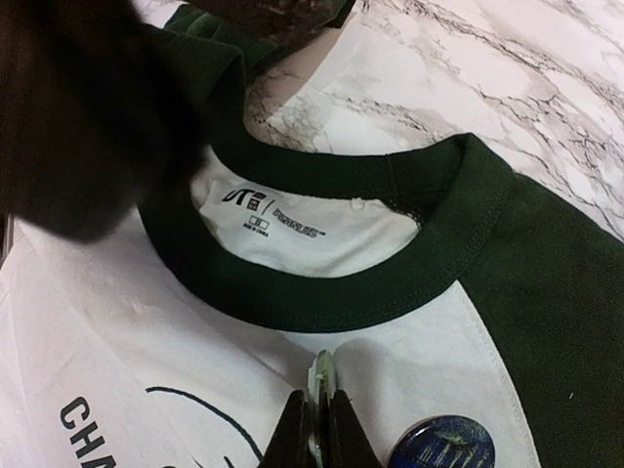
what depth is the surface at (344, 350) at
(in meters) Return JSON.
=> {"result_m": 0.122}
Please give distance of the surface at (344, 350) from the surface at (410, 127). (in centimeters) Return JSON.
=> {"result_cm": 11.2}
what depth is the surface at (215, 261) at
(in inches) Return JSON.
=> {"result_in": 5.5}
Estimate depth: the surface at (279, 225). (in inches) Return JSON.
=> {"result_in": 5.7}
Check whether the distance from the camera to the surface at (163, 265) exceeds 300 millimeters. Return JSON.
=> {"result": false}
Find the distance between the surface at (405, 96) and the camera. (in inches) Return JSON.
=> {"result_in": 6.5}
